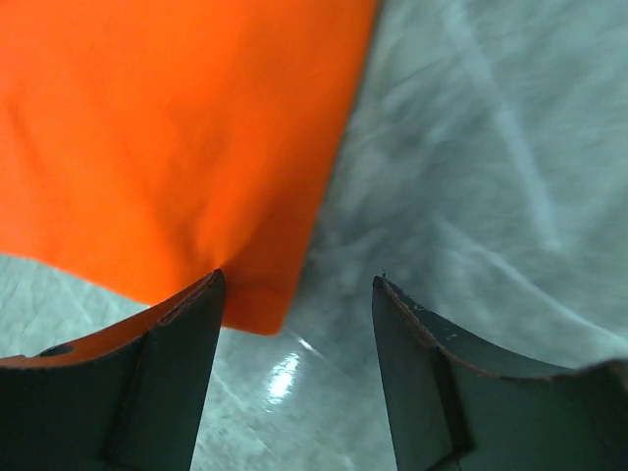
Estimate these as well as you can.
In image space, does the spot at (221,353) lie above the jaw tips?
no
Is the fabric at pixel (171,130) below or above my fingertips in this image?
above
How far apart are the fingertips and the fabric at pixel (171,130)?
7.8 cm
